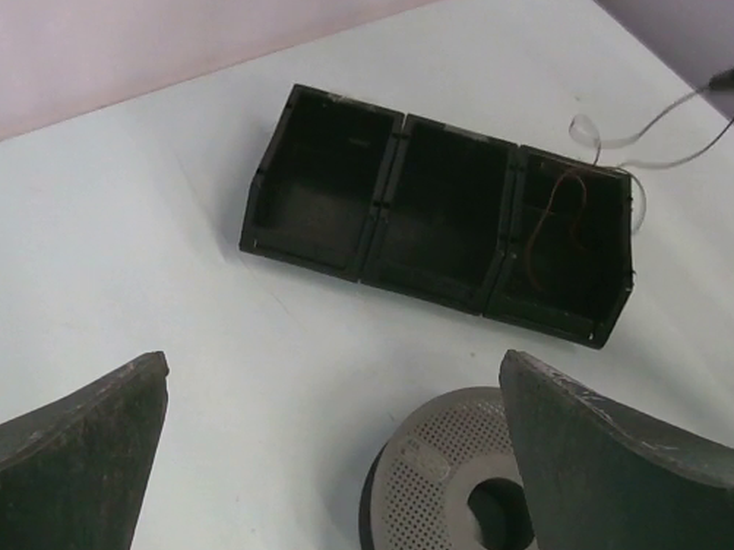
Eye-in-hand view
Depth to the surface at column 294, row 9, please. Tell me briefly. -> Roughly 27.8 in.
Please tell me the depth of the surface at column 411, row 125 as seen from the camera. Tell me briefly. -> Somewhere near 23.2 in.
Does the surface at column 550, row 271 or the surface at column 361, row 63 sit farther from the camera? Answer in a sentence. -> The surface at column 361, row 63 is farther.
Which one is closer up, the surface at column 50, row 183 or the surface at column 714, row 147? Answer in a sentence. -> The surface at column 50, row 183 is in front.
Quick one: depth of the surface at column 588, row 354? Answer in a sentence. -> The surface at column 588, row 354 sits about 22.8 in away.
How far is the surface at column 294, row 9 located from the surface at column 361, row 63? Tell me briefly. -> About 4.1 in, straight-line.
